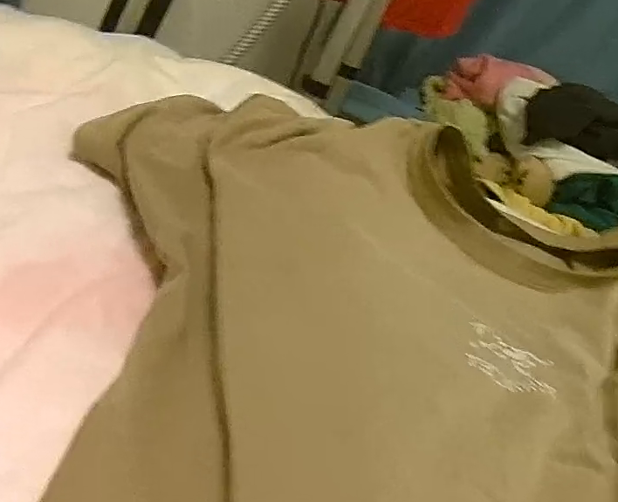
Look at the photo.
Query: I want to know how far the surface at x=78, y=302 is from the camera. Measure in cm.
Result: 30.7 cm
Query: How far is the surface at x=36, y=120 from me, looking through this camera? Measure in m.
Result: 0.413 m
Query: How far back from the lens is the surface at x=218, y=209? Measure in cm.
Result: 35.5 cm
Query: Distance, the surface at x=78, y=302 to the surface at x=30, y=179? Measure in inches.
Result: 4.1 in
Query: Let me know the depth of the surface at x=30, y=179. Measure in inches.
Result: 14.4 in
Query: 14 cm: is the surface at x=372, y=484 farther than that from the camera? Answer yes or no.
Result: yes
